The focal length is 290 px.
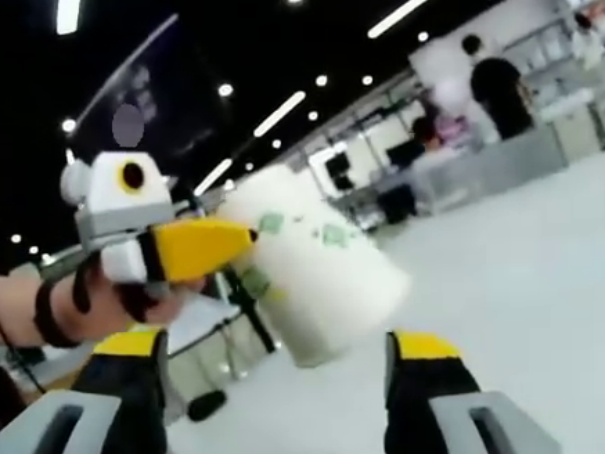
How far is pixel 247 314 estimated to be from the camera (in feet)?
2.623

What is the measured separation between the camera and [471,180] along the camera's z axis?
1.018m

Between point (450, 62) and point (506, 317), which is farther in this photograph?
point (450, 62)

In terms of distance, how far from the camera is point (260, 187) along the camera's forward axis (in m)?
0.132

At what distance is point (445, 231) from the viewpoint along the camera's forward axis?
2.999 ft

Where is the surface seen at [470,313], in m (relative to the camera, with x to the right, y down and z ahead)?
(0.298, 0.156, 0.445)

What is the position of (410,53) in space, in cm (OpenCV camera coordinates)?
(202.3, -304.2, 435.4)

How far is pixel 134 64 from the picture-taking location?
560 mm

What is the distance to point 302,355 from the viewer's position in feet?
0.429

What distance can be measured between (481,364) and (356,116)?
19.477ft

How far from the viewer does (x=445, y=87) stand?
269.2 cm

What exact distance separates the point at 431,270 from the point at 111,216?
716 mm

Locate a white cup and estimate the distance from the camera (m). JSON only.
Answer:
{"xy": [317, 260], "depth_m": 0.121}

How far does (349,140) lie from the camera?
5801 millimetres

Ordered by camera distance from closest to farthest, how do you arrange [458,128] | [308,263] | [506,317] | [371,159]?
[308,263]
[506,317]
[458,128]
[371,159]

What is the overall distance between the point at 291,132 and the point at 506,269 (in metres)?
5.952

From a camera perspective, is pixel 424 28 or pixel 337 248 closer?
pixel 337 248

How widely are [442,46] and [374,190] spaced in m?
2.886

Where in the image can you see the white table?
(564, 269)
